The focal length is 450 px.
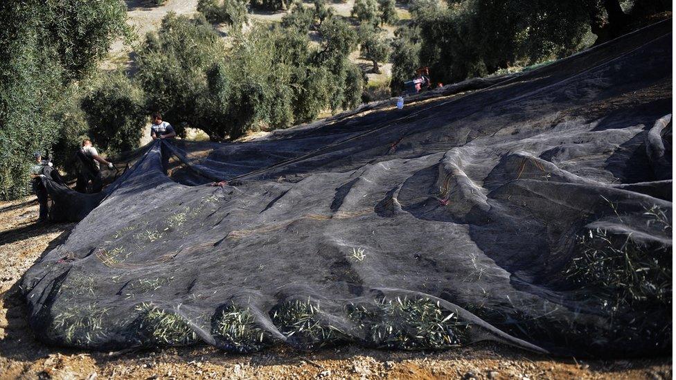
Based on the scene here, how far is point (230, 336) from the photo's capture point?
11.7 feet

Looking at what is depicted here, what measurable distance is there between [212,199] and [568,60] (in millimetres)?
6114

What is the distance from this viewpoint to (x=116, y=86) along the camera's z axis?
17.9 metres

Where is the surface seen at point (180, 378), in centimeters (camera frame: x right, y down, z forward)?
(-122, 146, 351)

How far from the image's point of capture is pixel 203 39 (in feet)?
62.8

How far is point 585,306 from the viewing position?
2.86 metres

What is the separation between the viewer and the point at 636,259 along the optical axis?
2.82 meters

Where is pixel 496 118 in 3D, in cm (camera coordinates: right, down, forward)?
(231, -105, 659)

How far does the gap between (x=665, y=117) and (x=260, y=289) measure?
170 inches

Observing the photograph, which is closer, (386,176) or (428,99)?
(386,176)

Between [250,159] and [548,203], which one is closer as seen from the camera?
[548,203]

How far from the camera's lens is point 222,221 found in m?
5.85

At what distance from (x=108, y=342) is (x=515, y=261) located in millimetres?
3467

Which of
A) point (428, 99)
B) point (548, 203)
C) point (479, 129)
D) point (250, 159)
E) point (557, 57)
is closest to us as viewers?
point (548, 203)

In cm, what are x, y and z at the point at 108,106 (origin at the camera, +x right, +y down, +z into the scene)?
(-909, -329, 1789)

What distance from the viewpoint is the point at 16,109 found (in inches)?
256

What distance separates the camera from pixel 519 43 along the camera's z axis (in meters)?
15.5

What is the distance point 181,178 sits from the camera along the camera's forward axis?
859 centimetres

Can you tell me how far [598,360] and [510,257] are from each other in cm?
98

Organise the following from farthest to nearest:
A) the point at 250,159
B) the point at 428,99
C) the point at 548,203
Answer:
the point at 428,99 → the point at 250,159 → the point at 548,203

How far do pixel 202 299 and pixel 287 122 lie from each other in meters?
15.0

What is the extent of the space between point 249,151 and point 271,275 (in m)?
4.80

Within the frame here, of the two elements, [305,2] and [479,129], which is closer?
[479,129]
